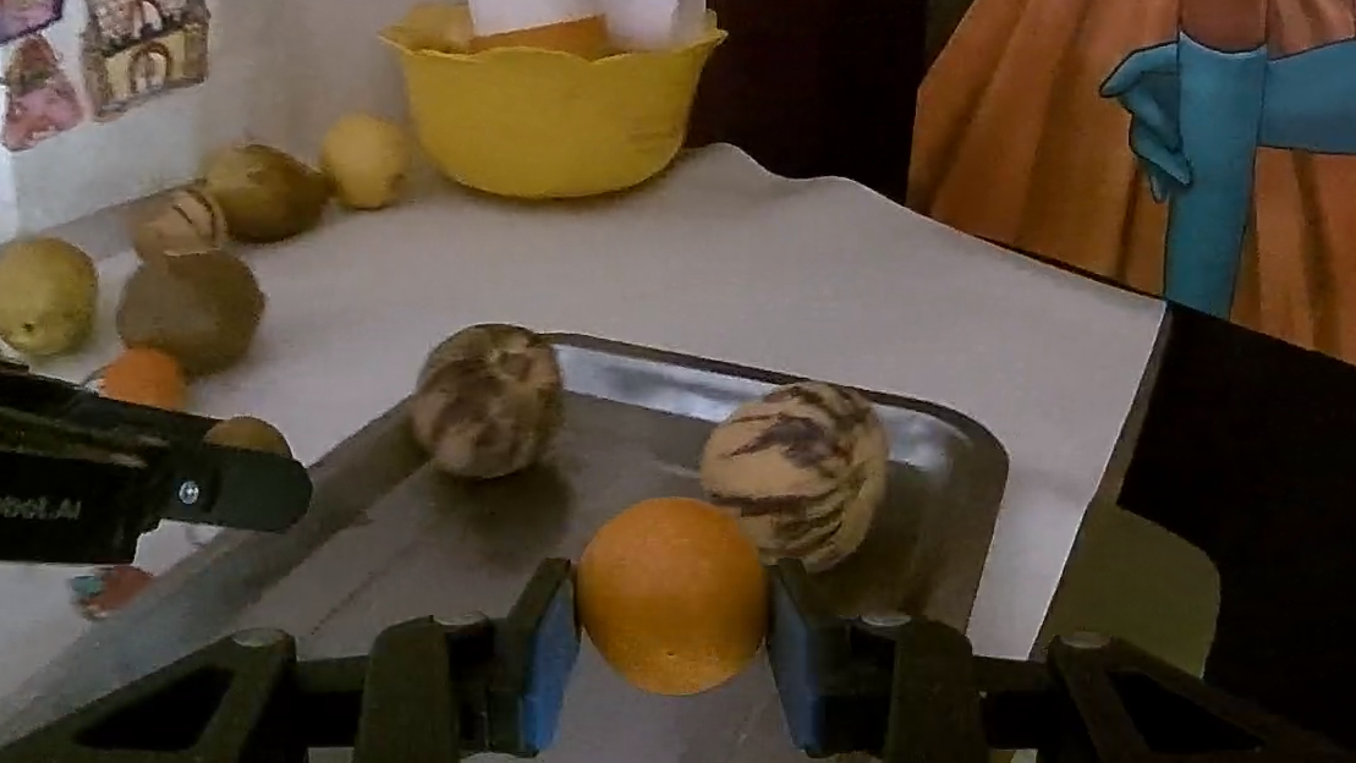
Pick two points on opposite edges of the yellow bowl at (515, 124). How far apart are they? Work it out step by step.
Real span ≈ 16.5 cm
Opposite edges: (408, 100), (692, 108)
Apparent span = √((692 - 408)² + (108 - 100)²) = 284 px
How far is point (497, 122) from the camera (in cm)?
48.2
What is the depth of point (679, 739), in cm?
20.7
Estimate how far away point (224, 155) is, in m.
0.457
